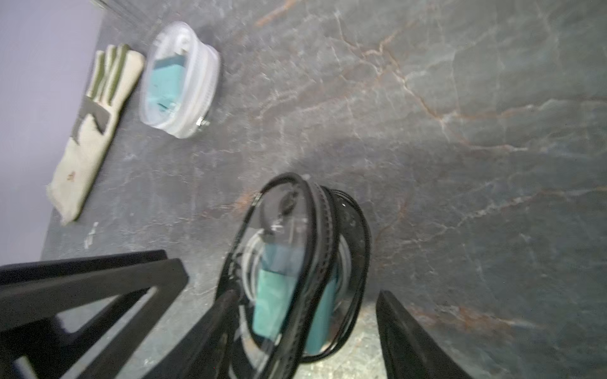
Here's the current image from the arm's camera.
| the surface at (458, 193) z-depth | 12 cm |
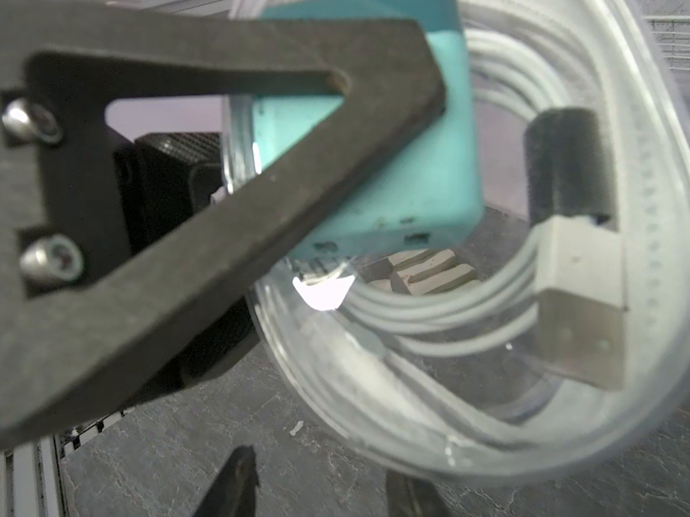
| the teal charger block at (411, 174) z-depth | 8 cm |
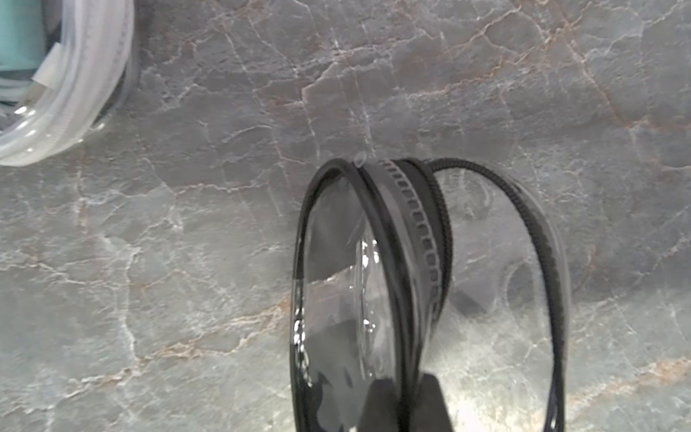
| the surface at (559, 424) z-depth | 17 cm |
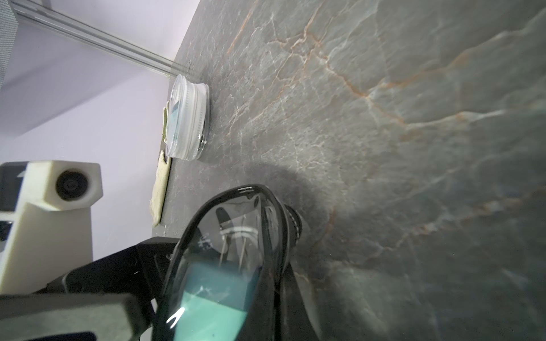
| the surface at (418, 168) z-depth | 7 cm |
